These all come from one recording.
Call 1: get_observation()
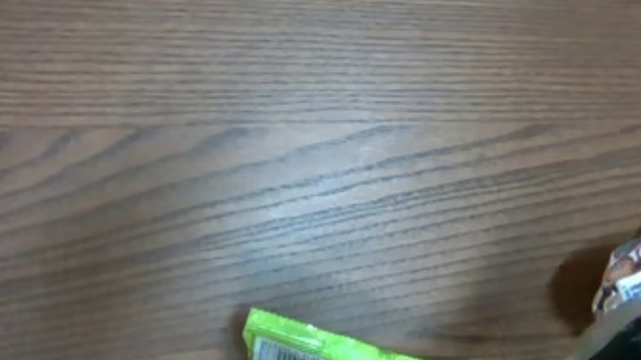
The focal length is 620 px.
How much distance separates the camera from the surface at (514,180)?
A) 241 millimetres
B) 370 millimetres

B)

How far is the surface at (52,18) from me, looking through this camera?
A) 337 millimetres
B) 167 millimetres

A)

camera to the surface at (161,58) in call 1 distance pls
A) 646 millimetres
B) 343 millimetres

B)

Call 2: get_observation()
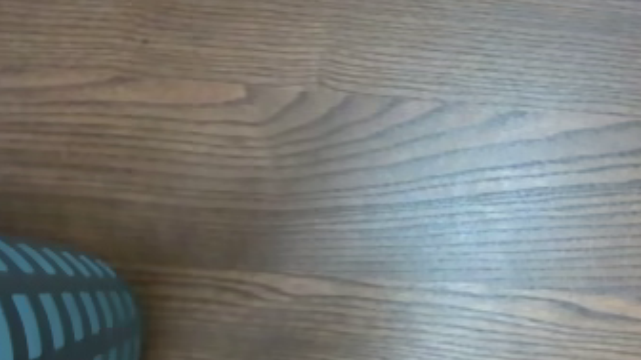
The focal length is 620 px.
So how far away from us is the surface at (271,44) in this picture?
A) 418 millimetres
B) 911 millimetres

A)

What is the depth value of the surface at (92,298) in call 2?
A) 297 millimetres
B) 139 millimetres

A)

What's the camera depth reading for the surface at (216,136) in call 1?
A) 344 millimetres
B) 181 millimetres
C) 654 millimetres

A)

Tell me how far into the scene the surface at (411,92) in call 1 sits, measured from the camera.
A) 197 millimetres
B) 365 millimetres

B)

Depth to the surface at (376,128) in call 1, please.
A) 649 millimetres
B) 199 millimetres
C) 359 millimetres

C)

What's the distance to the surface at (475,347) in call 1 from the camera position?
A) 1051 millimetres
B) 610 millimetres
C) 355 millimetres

C)

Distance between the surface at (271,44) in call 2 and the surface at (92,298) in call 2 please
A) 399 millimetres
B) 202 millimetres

B)

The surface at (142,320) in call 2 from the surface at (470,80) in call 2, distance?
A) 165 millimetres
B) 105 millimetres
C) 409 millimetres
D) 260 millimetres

D)

